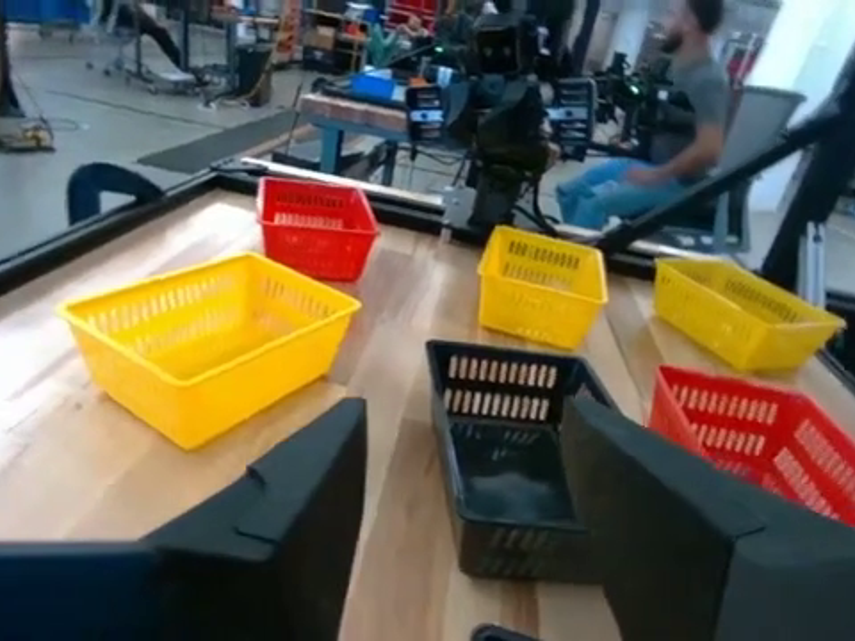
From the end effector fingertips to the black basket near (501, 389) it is 293 mm.
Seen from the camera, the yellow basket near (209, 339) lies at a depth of 431 mm.
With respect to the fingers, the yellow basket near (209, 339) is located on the left.
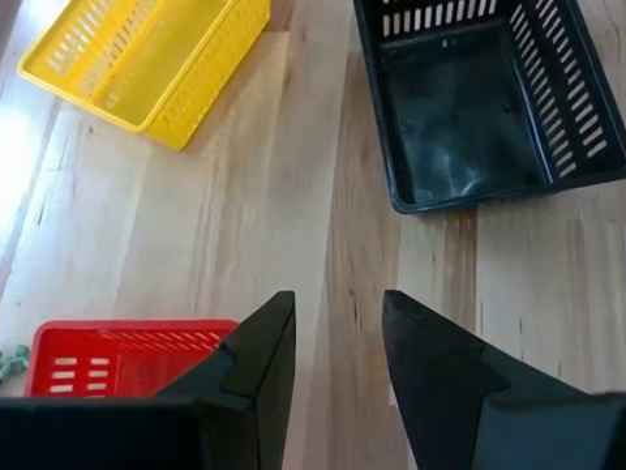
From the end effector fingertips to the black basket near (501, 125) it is 212 mm.
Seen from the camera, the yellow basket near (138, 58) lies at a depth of 330 mm.
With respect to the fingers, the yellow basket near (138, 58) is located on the left.
